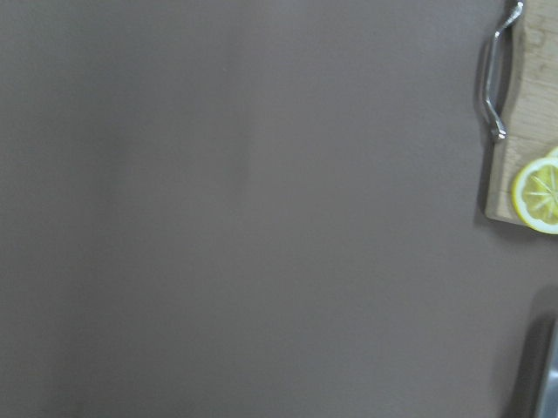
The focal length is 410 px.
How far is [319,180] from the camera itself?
0.32 metres

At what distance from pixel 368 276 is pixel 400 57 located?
179mm

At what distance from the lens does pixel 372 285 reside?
0.32 meters

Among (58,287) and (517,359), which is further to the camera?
(517,359)

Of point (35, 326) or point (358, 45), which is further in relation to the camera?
point (358, 45)

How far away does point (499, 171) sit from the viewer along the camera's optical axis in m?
0.32

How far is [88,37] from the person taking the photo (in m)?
0.31

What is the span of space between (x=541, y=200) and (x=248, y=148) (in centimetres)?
22.7

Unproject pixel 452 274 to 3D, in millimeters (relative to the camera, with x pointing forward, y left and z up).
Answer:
(321, -137, -50)

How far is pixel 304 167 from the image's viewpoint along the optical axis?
31.8 cm

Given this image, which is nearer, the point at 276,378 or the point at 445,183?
the point at 276,378

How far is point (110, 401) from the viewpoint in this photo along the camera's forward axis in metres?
0.29

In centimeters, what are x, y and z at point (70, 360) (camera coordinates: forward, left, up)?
(29.5, 15.3, -10.9)

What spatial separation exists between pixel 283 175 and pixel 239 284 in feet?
0.30

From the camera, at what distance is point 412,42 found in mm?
331

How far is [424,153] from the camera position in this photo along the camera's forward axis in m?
0.33

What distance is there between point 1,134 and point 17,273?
10.4cm

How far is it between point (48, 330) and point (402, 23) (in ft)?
1.19

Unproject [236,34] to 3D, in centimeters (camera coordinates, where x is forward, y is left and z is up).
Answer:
(32.0, 3.4, 14.0)

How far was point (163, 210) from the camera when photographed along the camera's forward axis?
0.31 meters

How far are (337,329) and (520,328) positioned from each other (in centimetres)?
14.8
